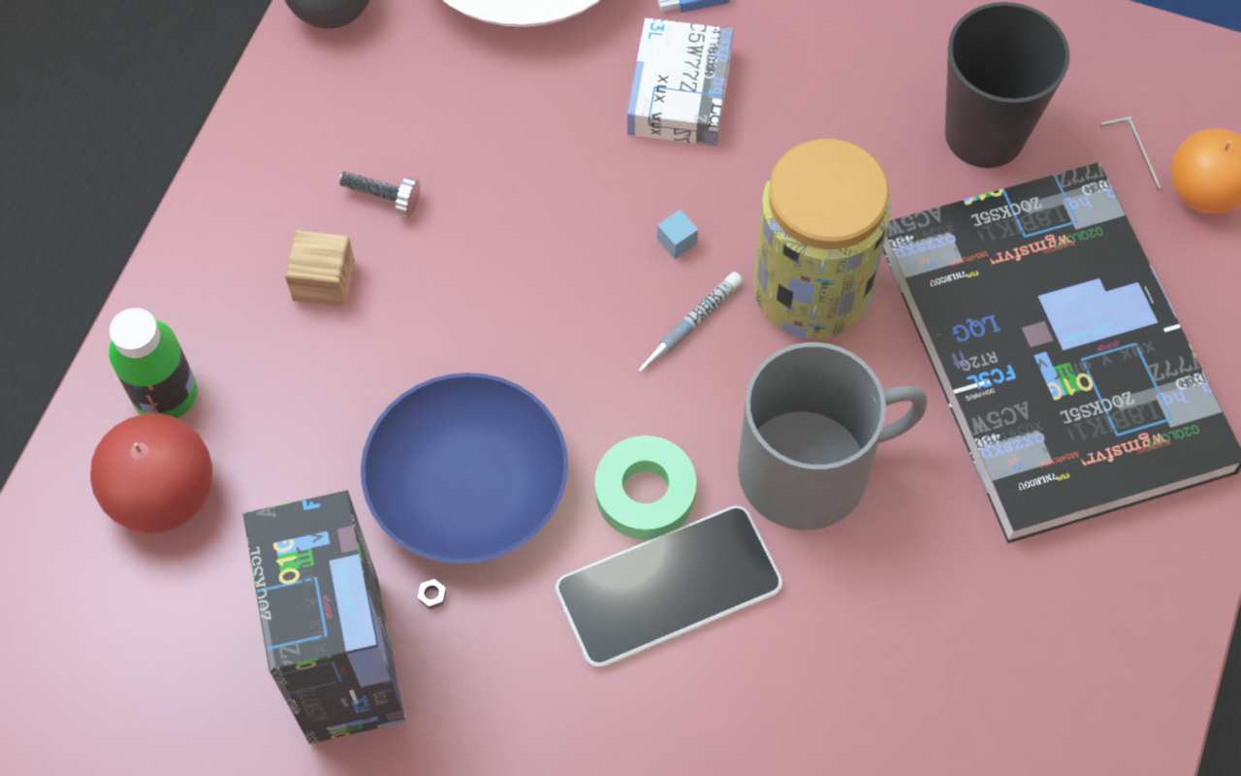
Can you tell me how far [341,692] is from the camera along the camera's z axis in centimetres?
119.0

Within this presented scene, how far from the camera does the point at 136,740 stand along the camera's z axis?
126.9cm

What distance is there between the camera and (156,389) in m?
1.32

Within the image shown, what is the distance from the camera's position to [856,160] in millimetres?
1293

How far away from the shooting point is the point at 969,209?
1.41 meters

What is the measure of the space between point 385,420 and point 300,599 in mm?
216

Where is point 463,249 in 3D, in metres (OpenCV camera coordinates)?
(-0.113, -0.100, 1.425)

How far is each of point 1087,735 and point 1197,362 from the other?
10.84 inches

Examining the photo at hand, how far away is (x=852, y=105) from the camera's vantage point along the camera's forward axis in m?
1.48

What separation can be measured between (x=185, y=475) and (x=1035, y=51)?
0.66 m

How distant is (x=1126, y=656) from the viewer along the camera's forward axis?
1.29 meters

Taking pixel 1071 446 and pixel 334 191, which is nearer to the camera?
pixel 1071 446

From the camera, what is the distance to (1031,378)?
1.35 meters

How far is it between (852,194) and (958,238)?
149mm

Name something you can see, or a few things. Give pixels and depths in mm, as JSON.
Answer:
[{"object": "bottle", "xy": [151, 365], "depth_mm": 1303}, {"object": "pen", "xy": [694, 317], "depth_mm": 1388}]

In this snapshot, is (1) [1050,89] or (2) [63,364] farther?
(2) [63,364]

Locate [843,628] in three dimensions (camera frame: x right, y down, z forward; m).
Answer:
(0.147, 0.158, 1.299)

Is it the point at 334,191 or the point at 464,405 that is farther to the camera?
the point at 334,191
